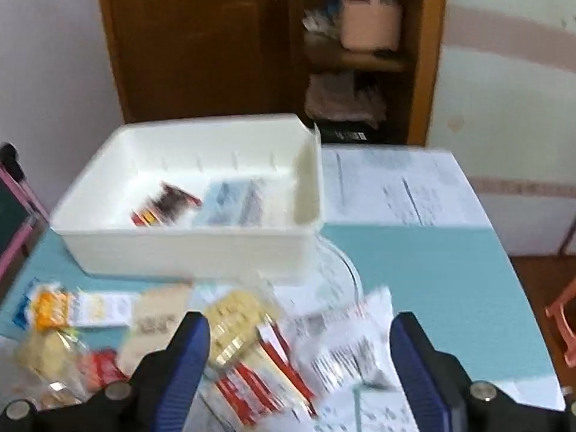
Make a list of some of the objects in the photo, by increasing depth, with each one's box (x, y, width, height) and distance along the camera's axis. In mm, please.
- red snack package: [81, 348, 47, 46], 278 mm
- clear plastic food package: [277, 286, 123, 111], 285 mm
- yellow snack package: [30, 286, 106, 45], 312 mm
- yellow snack package: [203, 289, 75, 79], 332 mm
- white plastic bin: [51, 115, 272, 165], 442 mm
- blue and white packet: [192, 179, 73, 48], 466 mm

